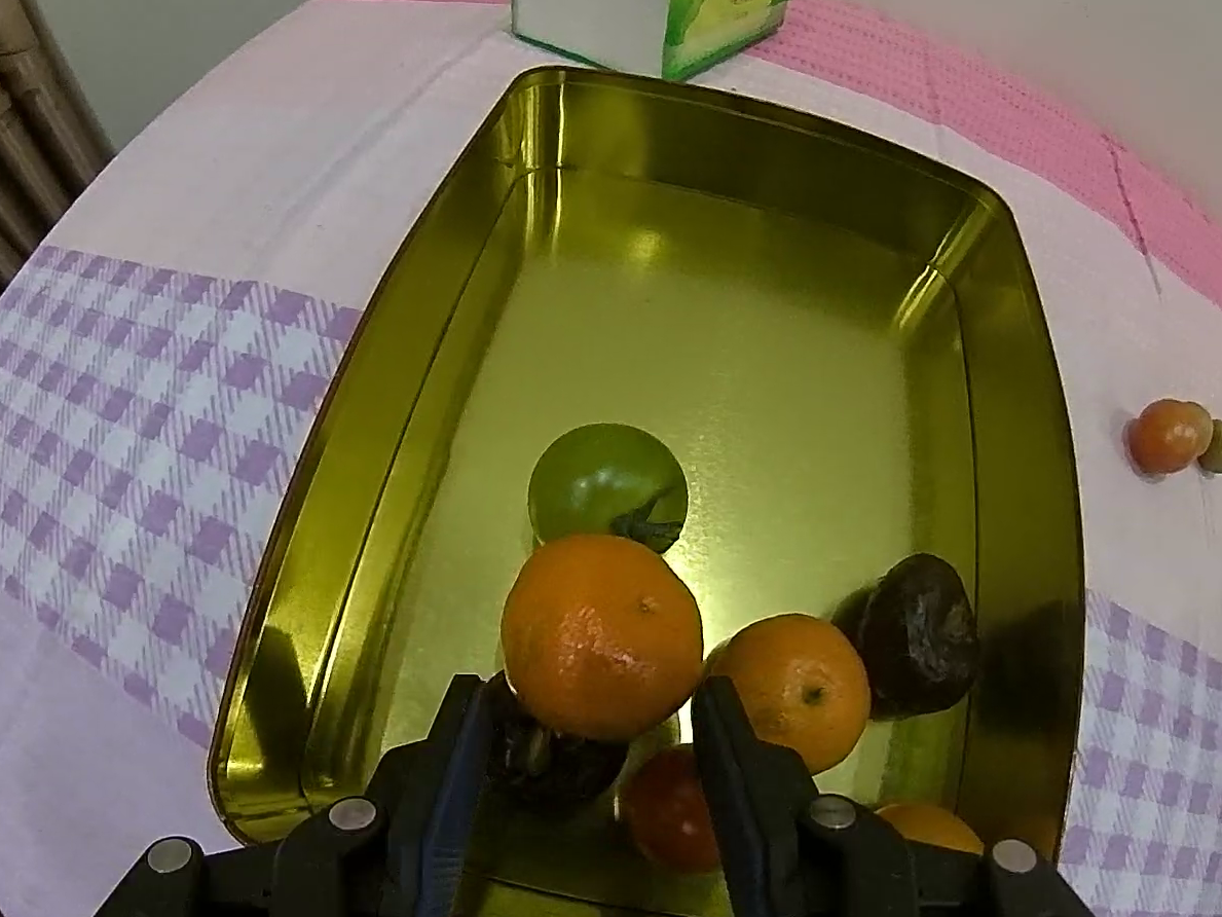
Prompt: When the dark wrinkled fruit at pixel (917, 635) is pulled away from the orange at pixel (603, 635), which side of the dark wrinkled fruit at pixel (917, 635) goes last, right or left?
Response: left

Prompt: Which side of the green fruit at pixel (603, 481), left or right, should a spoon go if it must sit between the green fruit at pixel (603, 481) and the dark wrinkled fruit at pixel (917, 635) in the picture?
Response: right

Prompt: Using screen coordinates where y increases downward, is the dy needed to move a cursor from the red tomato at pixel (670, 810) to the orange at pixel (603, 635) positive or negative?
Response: negative

